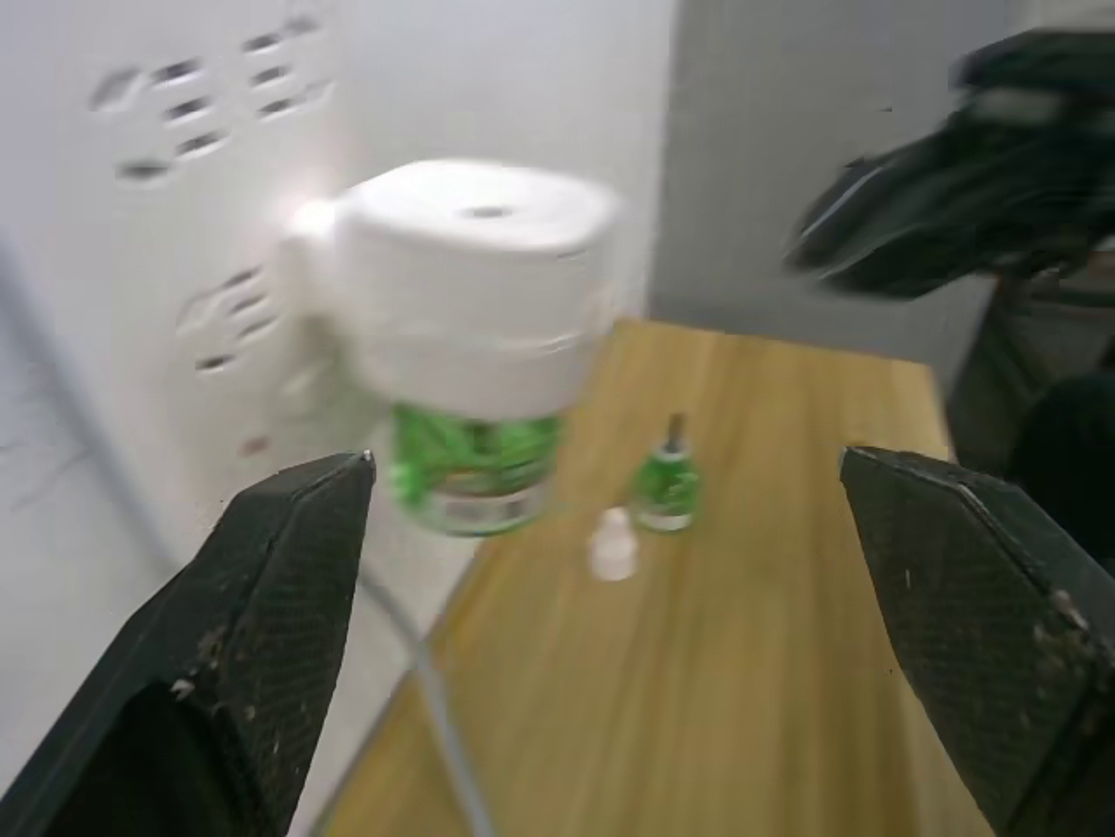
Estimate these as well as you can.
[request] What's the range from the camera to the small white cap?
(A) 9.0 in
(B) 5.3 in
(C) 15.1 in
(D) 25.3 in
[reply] C
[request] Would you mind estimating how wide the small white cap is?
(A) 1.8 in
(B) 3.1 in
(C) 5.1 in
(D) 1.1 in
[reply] D
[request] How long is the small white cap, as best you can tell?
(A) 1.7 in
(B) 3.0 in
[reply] A
